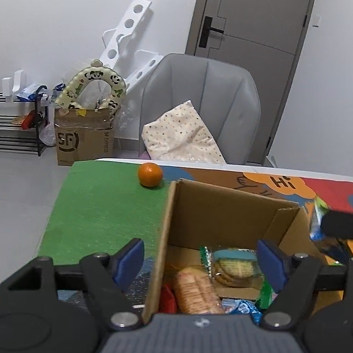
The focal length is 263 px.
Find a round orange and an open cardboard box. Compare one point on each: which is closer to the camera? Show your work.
Round orange: pixel (150, 174), depth ≈ 43.3 cm
Open cardboard box: pixel (229, 206), depth ≈ 29.9 cm
Compare the depths: 29.9 < 43.3
Closer: open cardboard box
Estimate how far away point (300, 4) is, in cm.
159.3
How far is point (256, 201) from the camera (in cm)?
29.6
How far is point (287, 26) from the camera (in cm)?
169.5
